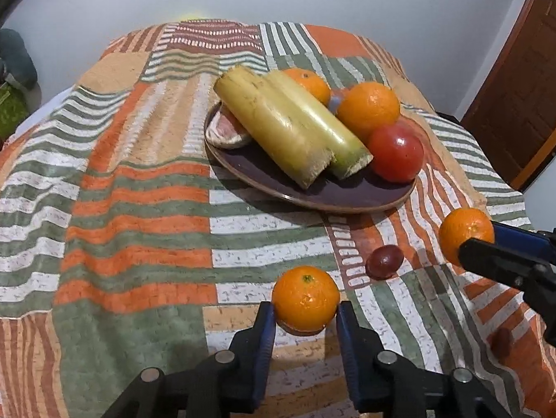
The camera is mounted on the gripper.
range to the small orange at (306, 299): 11.3cm
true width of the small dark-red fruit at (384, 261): 2.8cm
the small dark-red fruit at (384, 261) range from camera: 15.6cm
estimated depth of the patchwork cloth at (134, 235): 12.6cm
